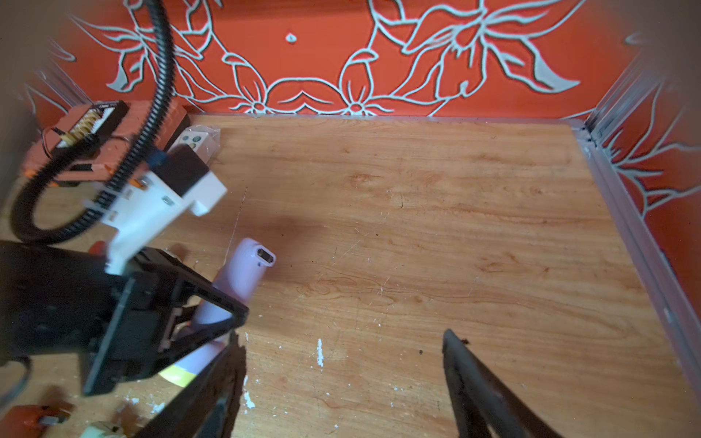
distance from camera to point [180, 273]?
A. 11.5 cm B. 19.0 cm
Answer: B.
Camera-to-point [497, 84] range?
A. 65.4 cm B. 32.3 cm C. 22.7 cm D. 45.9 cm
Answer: D.
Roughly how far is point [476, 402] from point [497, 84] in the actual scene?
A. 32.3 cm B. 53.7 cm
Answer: B.
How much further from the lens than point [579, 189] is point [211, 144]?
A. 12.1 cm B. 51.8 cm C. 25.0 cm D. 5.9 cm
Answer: A.
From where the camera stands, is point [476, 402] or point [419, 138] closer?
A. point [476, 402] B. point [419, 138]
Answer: A.
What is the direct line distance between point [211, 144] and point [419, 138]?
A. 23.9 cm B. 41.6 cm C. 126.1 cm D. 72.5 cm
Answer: B.
